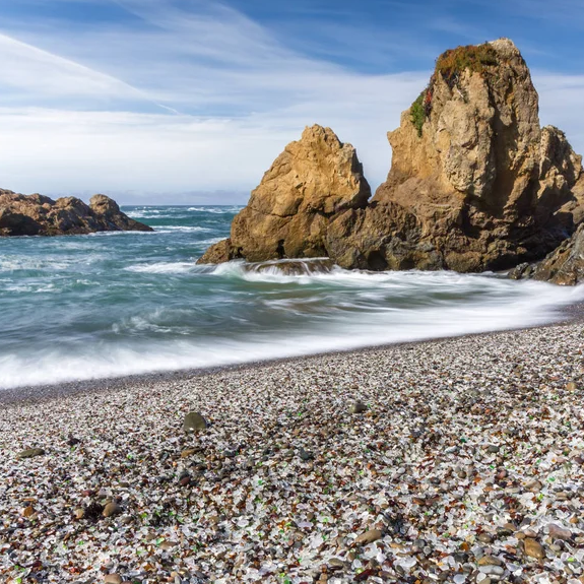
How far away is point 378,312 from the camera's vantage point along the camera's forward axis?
16.9 m

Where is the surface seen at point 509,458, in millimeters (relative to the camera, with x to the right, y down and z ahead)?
(2098, 1608, 5098)

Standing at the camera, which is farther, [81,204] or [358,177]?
[81,204]

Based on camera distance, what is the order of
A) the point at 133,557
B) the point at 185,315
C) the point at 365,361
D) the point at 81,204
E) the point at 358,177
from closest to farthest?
the point at 133,557 < the point at 365,361 < the point at 185,315 < the point at 358,177 < the point at 81,204

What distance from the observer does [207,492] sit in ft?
16.4

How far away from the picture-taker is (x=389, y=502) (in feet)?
15.1

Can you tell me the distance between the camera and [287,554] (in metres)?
4.05

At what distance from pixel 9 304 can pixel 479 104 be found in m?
19.7

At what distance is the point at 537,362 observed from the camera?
26.3ft

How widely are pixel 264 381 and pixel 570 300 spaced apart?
12.8 m

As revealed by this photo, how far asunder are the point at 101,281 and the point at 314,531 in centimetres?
2200

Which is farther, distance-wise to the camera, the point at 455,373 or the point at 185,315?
the point at 185,315

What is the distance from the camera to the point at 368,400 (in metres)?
6.95

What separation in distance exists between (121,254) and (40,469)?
1278 inches

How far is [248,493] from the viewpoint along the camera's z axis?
4930 mm

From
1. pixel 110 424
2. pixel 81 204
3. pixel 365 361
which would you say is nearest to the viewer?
pixel 110 424

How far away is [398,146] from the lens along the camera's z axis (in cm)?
2581

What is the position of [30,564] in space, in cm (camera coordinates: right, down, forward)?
(-203, 212, 409)

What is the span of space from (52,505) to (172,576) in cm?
170

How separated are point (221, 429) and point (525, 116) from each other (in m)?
21.1

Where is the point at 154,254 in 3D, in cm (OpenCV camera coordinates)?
(-932, -256, 3581)

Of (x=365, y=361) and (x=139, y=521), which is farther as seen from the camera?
(x=365, y=361)

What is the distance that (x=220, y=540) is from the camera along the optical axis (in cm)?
429
